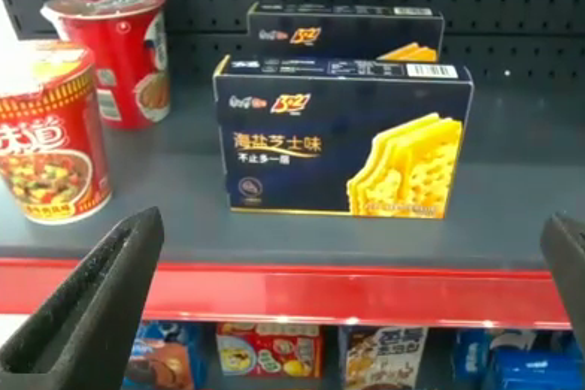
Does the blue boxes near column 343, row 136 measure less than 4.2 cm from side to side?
No.
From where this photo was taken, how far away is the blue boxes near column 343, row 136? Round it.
About 31 cm.
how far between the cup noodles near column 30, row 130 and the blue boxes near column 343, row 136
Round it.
About 19 cm.
